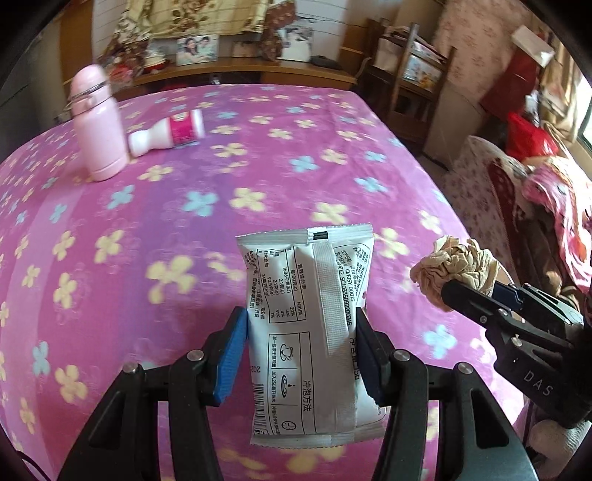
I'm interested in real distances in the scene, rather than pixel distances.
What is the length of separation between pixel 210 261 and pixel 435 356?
221 mm

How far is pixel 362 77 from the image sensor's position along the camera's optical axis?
1178 millimetres

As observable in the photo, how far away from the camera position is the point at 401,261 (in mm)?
219

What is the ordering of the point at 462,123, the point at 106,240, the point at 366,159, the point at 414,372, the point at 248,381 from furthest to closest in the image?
the point at 462,123 > the point at 366,159 > the point at 106,240 > the point at 248,381 > the point at 414,372

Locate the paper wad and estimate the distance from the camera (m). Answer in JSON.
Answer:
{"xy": [453, 265], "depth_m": 0.123}

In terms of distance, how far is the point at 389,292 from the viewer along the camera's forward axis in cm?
19.6

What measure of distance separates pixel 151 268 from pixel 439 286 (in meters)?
0.231

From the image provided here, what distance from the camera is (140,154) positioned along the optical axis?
25.0 centimetres

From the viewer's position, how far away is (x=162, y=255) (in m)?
0.180

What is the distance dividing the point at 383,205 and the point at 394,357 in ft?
0.751

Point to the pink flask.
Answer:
(98, 122)

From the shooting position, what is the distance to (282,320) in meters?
0.108

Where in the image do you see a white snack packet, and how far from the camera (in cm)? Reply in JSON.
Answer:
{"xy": [309, 326], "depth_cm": 10.4}

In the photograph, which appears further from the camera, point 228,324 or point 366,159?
point 366,159

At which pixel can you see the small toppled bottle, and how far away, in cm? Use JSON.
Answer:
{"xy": [170, 131], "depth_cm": 24.3}

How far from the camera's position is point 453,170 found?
2.513 ft

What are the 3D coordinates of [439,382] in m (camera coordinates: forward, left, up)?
(0.062, -0.053, -0.047)

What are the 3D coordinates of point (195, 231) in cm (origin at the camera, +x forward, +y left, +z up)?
(20.0, 9.5, 2.2)

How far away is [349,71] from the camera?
1.184m

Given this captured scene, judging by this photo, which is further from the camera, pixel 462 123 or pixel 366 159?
pixel 462 123

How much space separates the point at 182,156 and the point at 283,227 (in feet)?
0.610
